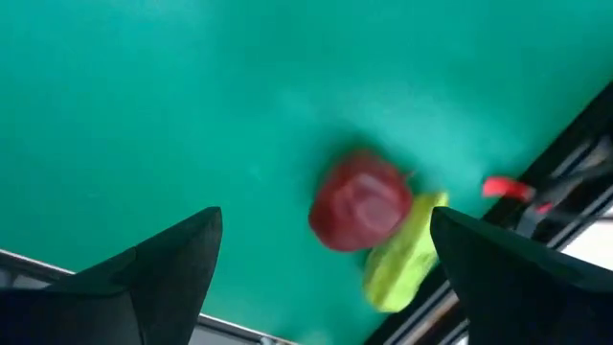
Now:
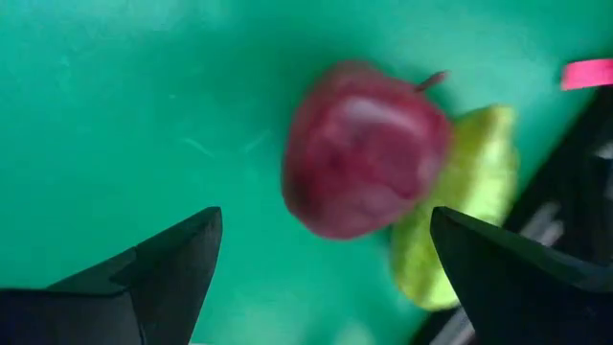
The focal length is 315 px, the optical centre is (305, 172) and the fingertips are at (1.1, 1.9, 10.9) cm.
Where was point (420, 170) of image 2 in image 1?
[391, 220]
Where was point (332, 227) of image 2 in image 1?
[336, 243]
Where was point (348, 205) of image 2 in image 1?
[348, 232]
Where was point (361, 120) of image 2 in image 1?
[365, 186]
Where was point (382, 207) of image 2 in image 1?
[367, 237]
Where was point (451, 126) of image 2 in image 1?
[413, 199]
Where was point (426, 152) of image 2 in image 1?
[396, 211]
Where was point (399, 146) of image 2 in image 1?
[382, 207]
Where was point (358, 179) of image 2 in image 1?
[356, 219]
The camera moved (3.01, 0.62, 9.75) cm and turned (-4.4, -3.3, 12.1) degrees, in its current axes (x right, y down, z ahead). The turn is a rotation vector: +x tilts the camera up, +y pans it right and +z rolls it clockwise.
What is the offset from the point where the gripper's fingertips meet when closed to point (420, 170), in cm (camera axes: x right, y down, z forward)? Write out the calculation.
Same point in image 1: (391, 220)
Lens distortion: small
With the camera's turn undone = (391, 220) rotated by (4.4, 3.3, -12.1) degrees = (416, 175)
Shift in y = 175 - 170 = 5 px, too small to triangulate
Depth ≈ 12.9 cm
Right of the camera = (x - centre x) × depth / focal length = (420 - 305) × 12.9 / 315 = 4.7 cm
Down from the camera = (y - centre y) × depth / focal length = (170 - 172) × 12.9 / 315 = -0.1 cm
Offset = (right, down, depth) - fingertips = (4.7, -0.1, 12.9) - (1.1, 1.9, 10.9) = (3.6, -2.0, 2.0) cm
Between the fingers? no
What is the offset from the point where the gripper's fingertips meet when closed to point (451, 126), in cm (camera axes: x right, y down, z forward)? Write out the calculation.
Same point in image 1: (413, 199)
Lens distortion: small
With the camera's turn undone = (413, 199) rotated by (4.4, 3.3, -12.1) degrees = (434, 150)
Shift in y = 150 - 126 = 24 px
Pixels from centre = 150 - 172 = -22 px
Depth = (focal length × move down - pixels from centre × move ahead) / shift = (315 × 0.62 - (-22) × 9.75) / 24 = (195.3 - (-214.5)) / 24 = 409.8 / 24 = 17.1 cm
Right of the camera = (x - centre x) × depth / focal length = (451 - 305) × 17.1 / 315 = 7.9 cm
Down from the camera = (y - centre y) × depth / focal length = (126 - 172) × 17.1 / 315 = -2.5 cm
Offset = (right, down, depth) - fingertips = (7.9, -2.5, 17.1) - (1.1, 1.9, 10.9) = (6.8, -4.4, 6.2) cm
Between the fingers? no
